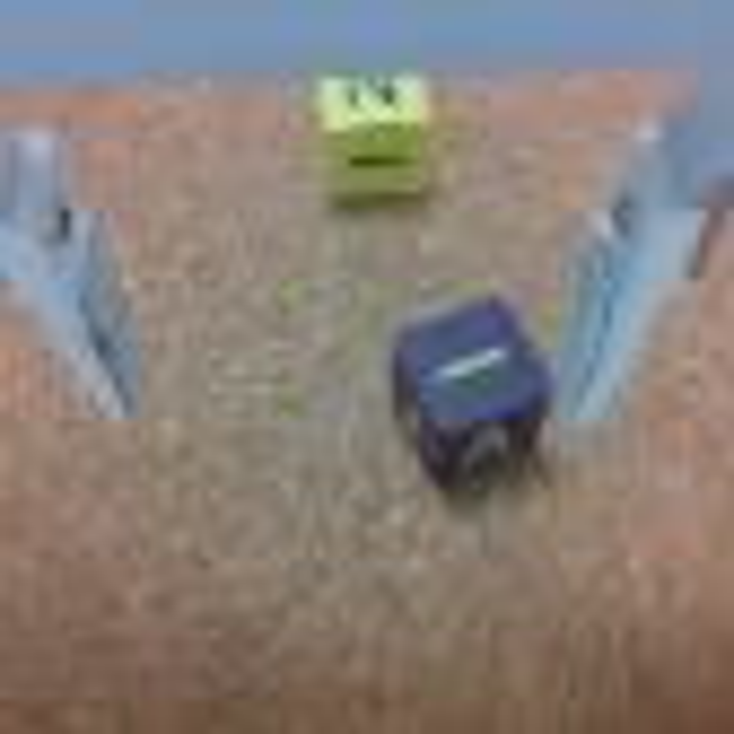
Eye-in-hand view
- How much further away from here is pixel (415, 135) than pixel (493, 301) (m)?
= 0.039
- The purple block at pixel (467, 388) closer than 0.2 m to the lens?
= No.
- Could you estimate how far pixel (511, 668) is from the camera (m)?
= 0.250
